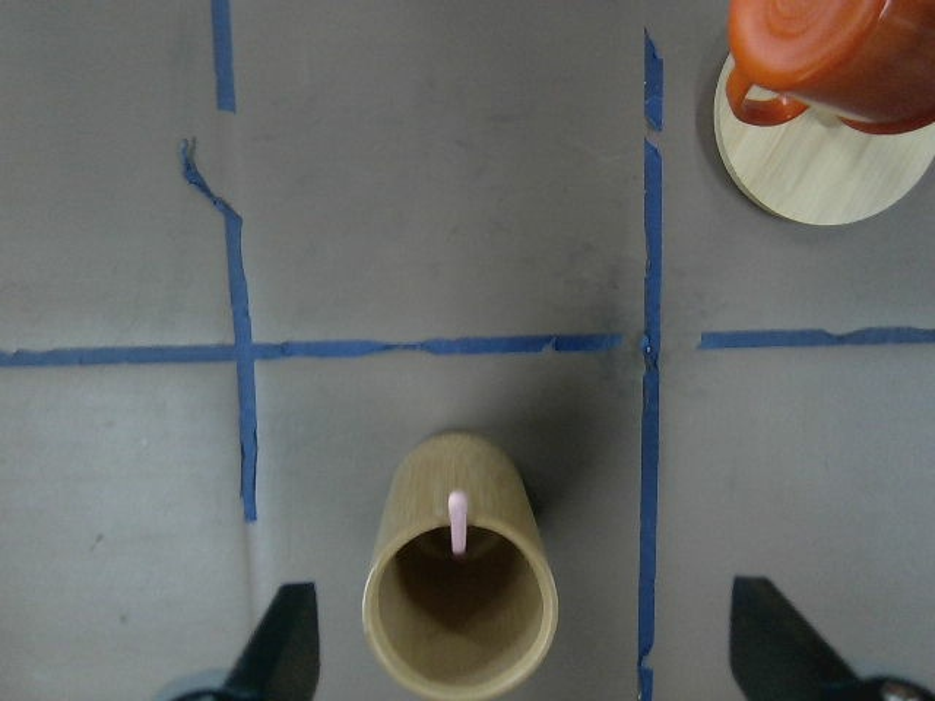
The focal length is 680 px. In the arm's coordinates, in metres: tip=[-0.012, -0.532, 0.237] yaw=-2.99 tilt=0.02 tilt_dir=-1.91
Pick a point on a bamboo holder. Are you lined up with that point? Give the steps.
Bamboo holder: pixel (453, 475)
Going straight down, the gripper lands at: (488, 420)
Error right in the image ≈ -0.019 m
Error up in the image ≈ -0.012 m
Image right, in the arm's axes = (cos(yaw), sin(yaw)) = (cos(-2.99), sin(-2.99)) = (-0.989, -0.151)
Image up, in the arm's axes = (-sin(yaw), cos(yaw)) = (0.151, -0.989)
Move = error right × image right + error up × image up = -0.019 × (-0.989, -0.151) + (-0.012) × (0.151, -0.989) = (0.017, 0.015) m
New position = tip + move = (-0.012, -0.532) + (0.017, 0.015) = (0.005, -0.517) m
Length of the move = √(0.017² + 0.015²) = 0.023 m
Lined up (within 0.02 m)? 0.023 ≥ 0.02, so no
